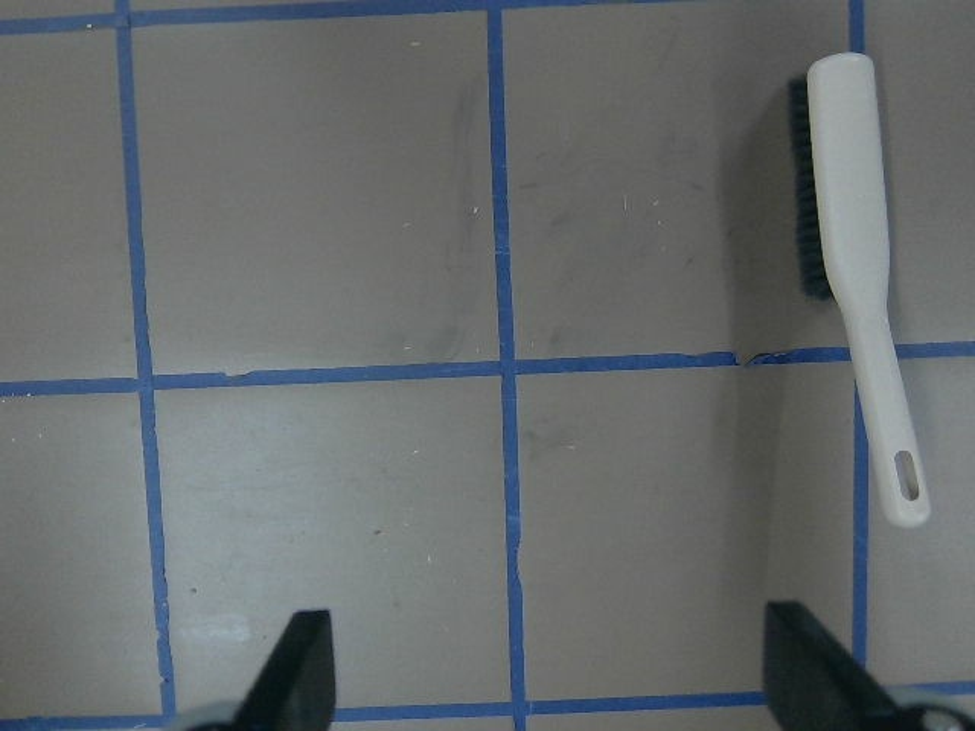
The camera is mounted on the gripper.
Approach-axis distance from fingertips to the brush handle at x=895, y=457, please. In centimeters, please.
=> 24.3 cm
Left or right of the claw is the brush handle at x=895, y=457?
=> right
